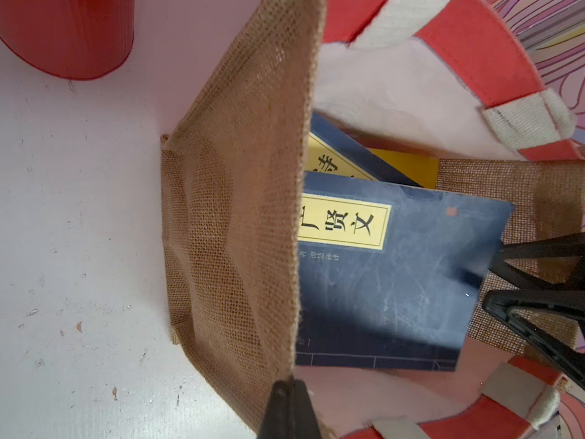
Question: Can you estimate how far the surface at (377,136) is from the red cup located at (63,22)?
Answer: 23.8 cm.

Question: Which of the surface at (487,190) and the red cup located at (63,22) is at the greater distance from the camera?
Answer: The surface at (487,190).

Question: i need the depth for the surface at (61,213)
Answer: 24.9 cm.

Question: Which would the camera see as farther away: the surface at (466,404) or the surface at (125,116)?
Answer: The surface at (125,116).

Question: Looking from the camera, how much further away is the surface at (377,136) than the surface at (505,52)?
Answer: 9.6 cm.

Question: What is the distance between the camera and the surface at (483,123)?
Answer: 21.6 cm.

